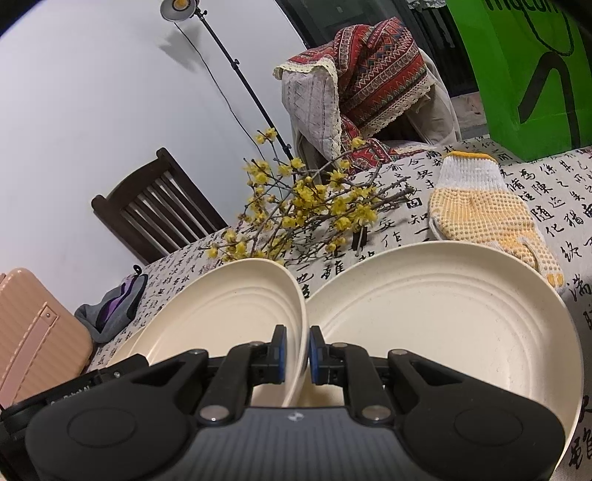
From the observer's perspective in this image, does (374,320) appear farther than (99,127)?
No

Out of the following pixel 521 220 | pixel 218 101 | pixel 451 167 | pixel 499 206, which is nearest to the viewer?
pixel 521 220

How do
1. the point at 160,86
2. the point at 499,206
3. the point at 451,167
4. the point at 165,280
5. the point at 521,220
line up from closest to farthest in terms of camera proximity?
the point at 521,220
the point at 499,206
the point at 451,167
the point at 165,280
the point at 160,86

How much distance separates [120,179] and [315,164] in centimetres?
70.3

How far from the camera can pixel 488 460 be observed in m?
0.03

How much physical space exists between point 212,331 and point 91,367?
395 millimetres

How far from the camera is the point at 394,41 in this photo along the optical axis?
581 mm

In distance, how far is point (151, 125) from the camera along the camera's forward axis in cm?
92.0

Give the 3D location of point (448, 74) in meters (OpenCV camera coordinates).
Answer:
(1.652, -2.101, 2.096)

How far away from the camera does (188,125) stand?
1.14 metres

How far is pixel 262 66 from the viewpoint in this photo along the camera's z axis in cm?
125.1

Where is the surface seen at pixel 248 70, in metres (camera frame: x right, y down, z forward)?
(-0.271, -1.102, 1.241)

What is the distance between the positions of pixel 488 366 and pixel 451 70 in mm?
3313

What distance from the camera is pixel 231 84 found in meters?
1.28

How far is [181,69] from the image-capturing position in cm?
114.8

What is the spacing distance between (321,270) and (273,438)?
24.1 cm

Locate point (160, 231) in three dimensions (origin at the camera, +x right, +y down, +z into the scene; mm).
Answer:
(-458, -121, 838)

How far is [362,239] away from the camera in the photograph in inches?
11.30

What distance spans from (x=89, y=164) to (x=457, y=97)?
3432mm

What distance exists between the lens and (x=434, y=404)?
54 mm

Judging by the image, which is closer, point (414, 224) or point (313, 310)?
point (313, 310)

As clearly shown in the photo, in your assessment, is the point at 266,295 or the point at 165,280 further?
the point at 165,280

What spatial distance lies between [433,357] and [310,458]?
5.49 inches
